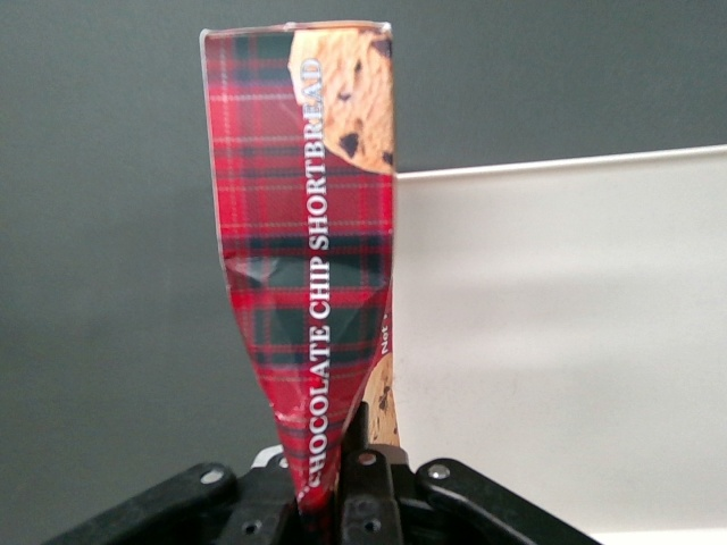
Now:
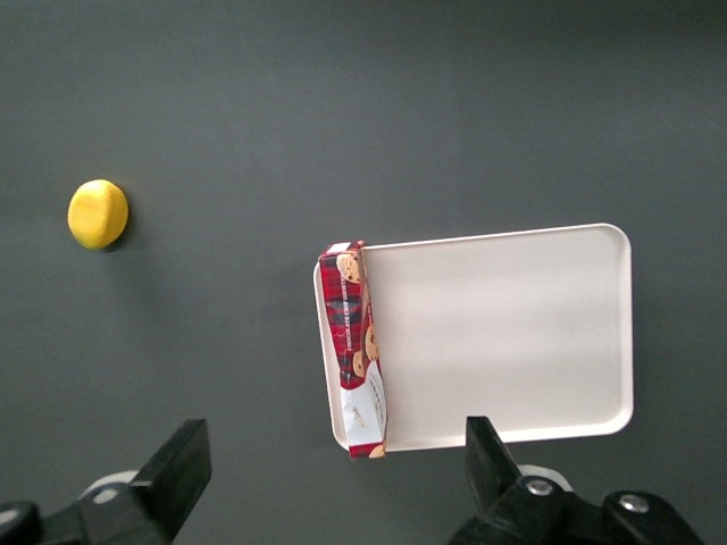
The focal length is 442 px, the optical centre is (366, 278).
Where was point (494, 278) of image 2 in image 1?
[613, 249]
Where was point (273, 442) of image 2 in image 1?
hidden
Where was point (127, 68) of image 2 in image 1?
out of view
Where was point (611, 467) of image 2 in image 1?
out of view
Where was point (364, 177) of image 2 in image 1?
hidden
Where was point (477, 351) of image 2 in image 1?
[574, 382]
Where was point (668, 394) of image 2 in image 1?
out of view
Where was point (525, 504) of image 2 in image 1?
on the gripper
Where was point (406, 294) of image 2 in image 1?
[446, 277]
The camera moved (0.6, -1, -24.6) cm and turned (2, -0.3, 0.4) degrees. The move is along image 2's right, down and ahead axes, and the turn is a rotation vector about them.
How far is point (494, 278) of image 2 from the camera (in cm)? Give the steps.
Match in image 1: (613, 249)
Lens distortion: small
Without the rotation = (613, 249) rotated by (-2, 0.3, -0.4) degrees = (615, 263)
Disparity in x = 615 - 494 = 121 px
Pixels from centre = 615 - 366 = 249 px
Depth = (focal length × move right - pixels from centre × move ahead) / disparity = (442 × 0.6 - 249 × (-24.6)) / 121 = (265.2 - (-6125.4)) / 121 = 6390.6 / 121 = 52.8 cm
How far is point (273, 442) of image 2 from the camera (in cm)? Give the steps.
Match in image 1: hidden, so can't triangulate
Estimated depth ≈ 56.7 cm
